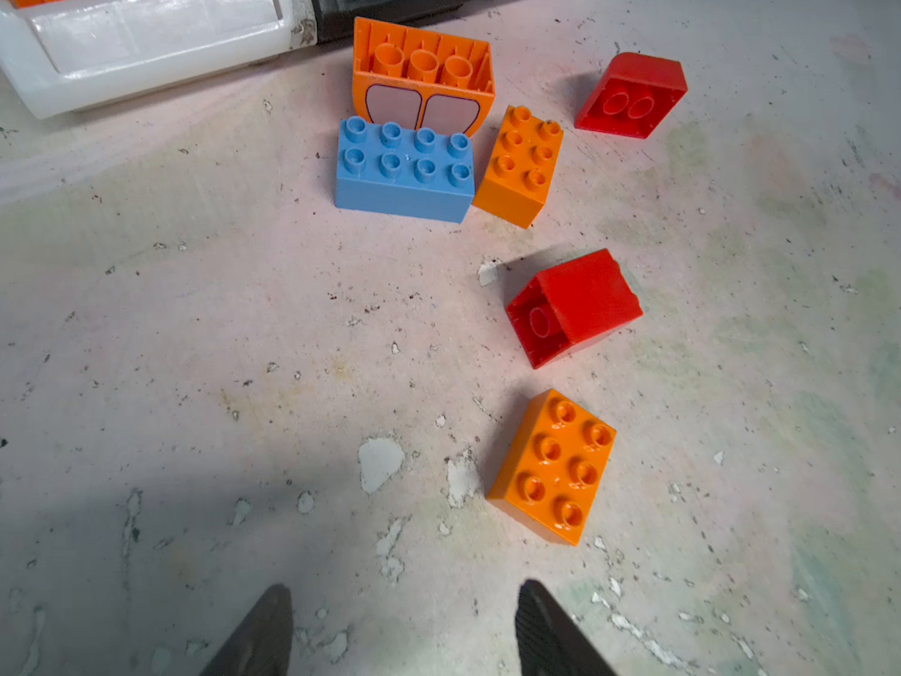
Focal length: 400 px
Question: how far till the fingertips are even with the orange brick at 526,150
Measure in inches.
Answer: About 6.3 inches

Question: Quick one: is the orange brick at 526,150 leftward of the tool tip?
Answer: No

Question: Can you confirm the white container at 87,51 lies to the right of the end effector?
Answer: No

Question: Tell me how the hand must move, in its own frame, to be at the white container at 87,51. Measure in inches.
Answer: 4.7 inches to the left, 4.6 inches up, 4.8 inches forward

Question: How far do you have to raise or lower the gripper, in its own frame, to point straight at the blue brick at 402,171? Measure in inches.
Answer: 3.0 inches up

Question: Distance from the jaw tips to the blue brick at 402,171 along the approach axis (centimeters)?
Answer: About 13.7 centimeters

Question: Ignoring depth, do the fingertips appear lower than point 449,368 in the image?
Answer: Yes

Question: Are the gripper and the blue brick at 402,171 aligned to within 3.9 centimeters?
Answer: No

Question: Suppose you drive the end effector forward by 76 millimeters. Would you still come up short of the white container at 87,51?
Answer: Yes

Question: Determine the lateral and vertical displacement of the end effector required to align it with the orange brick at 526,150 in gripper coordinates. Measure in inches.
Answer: 2.4 inches to the right, 3.3 inches up

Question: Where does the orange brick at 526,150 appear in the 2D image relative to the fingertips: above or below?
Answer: Above

